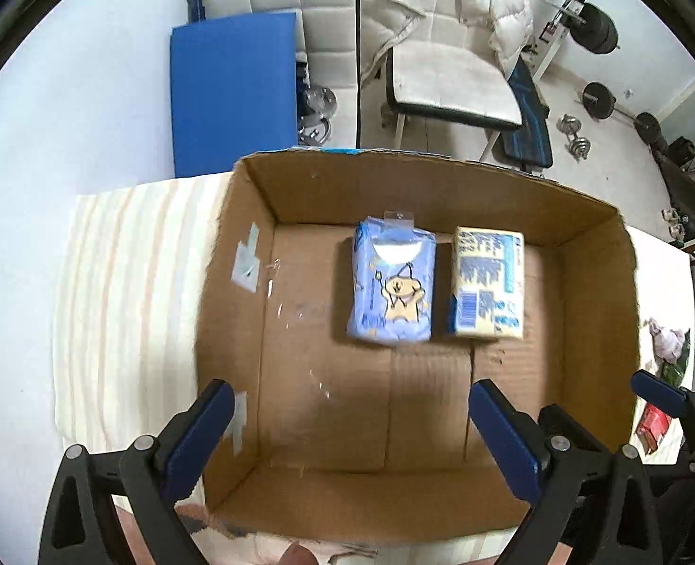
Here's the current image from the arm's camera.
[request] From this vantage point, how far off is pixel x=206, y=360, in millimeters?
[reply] 157 mm
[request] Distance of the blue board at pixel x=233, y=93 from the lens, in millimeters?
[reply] 488 mm
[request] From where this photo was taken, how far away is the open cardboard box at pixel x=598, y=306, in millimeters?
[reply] 198 mm
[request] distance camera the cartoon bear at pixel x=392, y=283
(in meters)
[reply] 0.230 m
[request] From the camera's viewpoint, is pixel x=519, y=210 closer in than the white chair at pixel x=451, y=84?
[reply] yep
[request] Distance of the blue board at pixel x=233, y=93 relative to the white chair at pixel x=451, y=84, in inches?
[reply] 24.2 in
